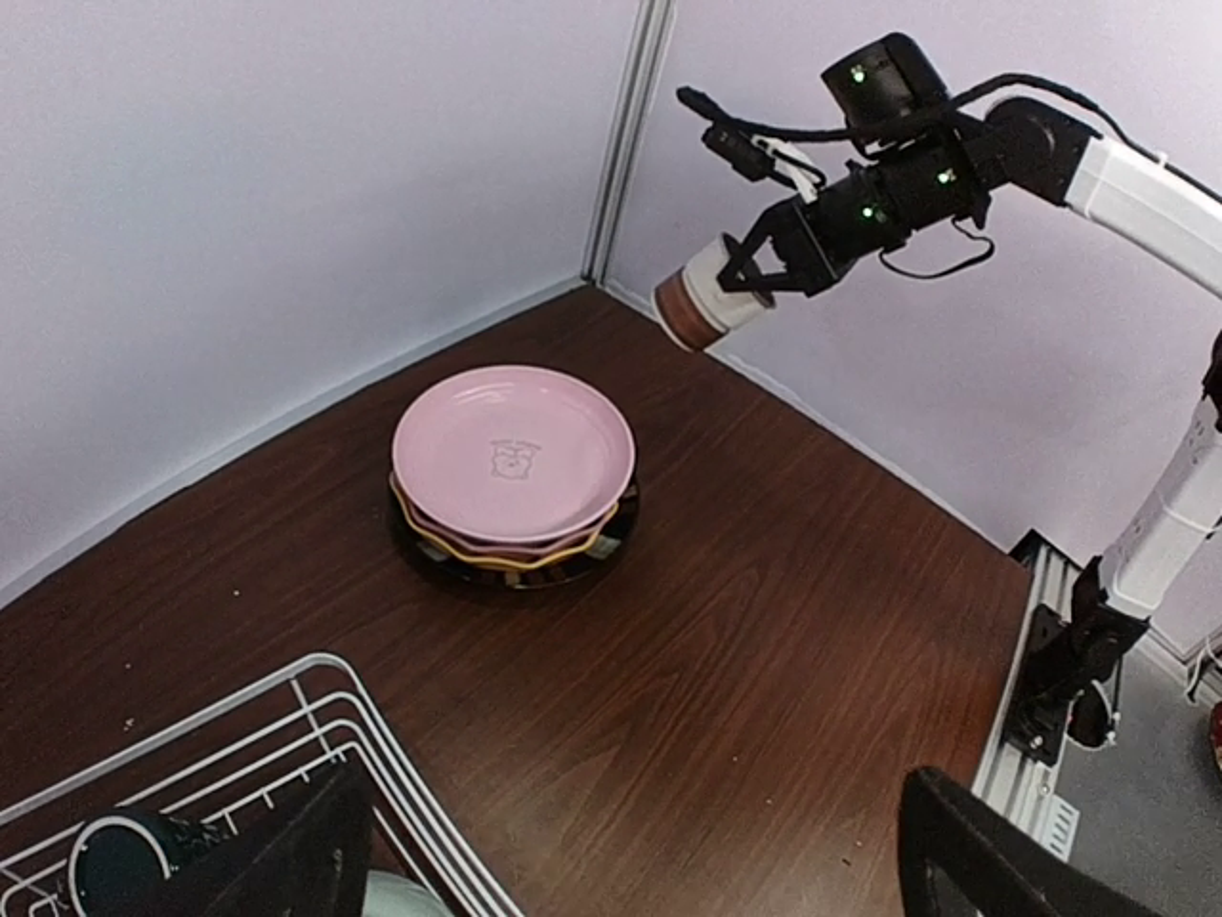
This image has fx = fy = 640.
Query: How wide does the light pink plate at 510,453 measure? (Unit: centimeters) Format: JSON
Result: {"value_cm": 19.9}
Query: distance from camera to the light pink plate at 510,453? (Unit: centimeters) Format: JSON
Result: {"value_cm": 54.0}
